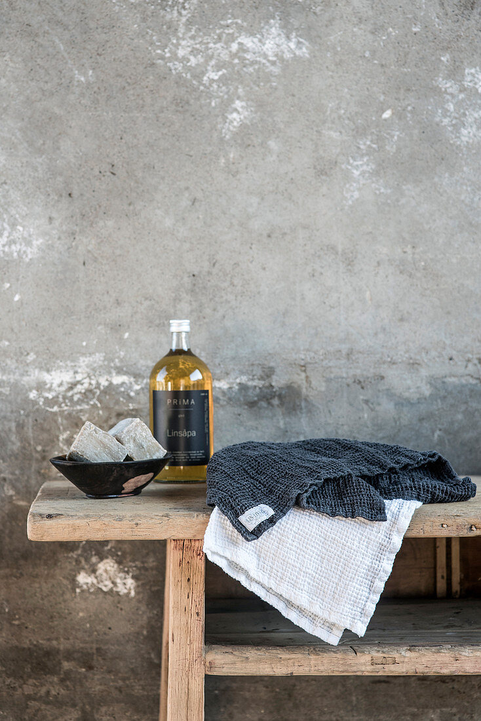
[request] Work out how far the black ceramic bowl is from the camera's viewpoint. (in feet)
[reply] 4.3
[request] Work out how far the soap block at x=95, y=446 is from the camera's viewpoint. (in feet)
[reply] 4.4
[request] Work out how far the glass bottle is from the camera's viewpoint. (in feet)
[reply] 4.8
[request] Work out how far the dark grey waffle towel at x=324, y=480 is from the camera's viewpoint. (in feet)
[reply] 4.1
